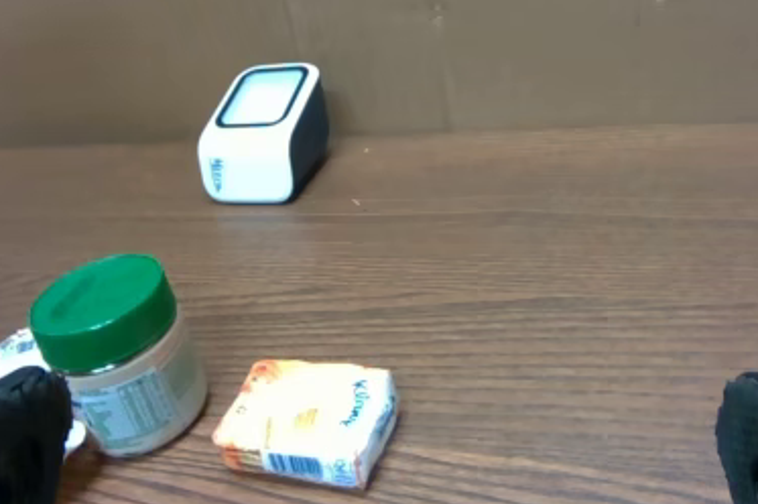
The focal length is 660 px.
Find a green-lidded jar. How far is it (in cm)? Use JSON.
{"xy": [108, 326], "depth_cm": 30.4}
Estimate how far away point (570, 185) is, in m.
0.523
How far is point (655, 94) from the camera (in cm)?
59.0
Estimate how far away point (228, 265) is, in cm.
49.6
